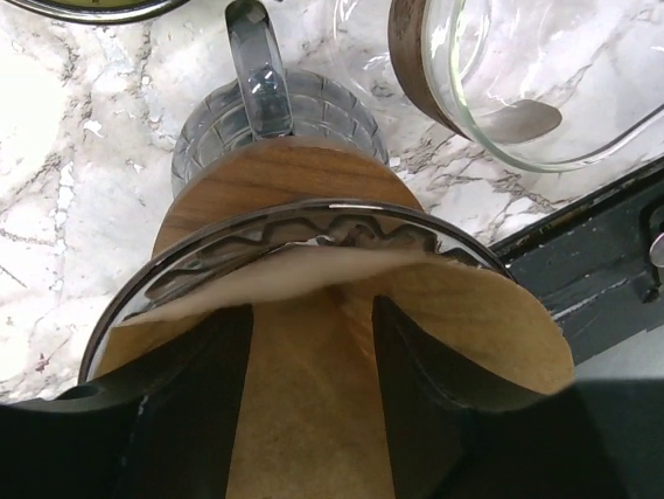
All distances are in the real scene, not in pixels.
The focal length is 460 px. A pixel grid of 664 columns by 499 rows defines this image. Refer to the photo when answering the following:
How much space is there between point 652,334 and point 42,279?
437mm

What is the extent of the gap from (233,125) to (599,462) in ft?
0.581

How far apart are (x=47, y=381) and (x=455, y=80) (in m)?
0.298

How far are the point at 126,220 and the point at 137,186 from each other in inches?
0.82

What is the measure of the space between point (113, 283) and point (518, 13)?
267mm

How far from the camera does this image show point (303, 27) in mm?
221

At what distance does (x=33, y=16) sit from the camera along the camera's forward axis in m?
0.200

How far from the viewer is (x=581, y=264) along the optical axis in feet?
1.050

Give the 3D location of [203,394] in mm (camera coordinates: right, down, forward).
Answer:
(-27, 30, 94)

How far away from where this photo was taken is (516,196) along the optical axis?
0.285 meters

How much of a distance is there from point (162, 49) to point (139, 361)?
175mm

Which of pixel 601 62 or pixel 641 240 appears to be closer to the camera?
pixel 601 62

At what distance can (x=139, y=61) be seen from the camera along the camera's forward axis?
21.5 centimetres

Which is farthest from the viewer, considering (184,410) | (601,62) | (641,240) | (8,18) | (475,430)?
(641,240)

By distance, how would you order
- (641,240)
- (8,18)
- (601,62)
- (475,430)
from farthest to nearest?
(641,240) → (601,62) → (8,18) → (475,430)

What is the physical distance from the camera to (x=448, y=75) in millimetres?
122

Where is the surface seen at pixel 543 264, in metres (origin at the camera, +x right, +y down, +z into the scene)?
(0.145, 0.010, 0.314)

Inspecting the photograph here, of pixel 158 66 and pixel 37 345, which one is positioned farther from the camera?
pixel 37 345

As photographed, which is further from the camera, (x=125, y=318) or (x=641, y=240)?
(x=641, y=240)

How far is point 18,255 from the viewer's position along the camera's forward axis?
0.246m

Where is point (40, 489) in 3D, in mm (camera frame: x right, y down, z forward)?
(-31, 25, 48)

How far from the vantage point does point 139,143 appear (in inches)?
9.12

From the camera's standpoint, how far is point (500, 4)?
23.2cm
